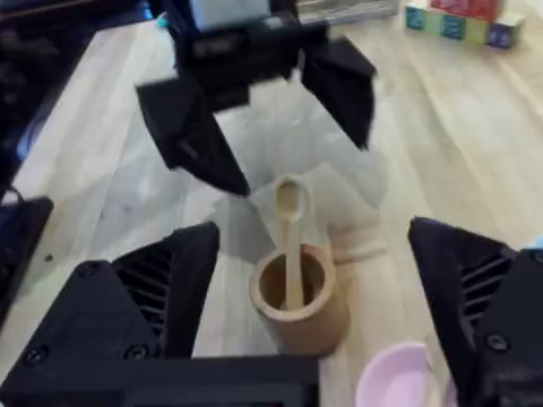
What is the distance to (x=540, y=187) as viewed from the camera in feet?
1.102

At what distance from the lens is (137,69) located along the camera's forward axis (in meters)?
0.653

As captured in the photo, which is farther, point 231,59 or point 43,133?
point 43,133

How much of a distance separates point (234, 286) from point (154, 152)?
0.739ft

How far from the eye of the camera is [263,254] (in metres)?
0.362

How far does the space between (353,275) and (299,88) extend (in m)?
0.283

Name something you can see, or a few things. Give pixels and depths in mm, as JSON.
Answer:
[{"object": "pink plate", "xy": [398, 379], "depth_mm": 263}, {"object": "container", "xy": [309, 327], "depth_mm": 261}, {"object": "wooden spoon", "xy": [292, 233], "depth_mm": 282}]

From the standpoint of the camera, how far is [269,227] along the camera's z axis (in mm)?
379

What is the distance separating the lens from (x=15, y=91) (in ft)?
8.402

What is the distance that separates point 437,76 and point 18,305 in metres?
0.491

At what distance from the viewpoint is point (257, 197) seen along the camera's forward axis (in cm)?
41.0

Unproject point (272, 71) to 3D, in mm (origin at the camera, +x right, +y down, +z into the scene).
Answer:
(1, -112, 352)

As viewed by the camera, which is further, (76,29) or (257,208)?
(76,29)

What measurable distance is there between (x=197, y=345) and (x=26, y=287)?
0.621ft

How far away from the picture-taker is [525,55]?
18.12 inches

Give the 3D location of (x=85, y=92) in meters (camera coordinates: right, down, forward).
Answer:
(-0.273, -0.165, 0.637)

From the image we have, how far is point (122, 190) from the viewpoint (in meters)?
0.466

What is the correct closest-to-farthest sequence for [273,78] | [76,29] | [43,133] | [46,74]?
[273,78], [43,133], [76,29], [46,74]
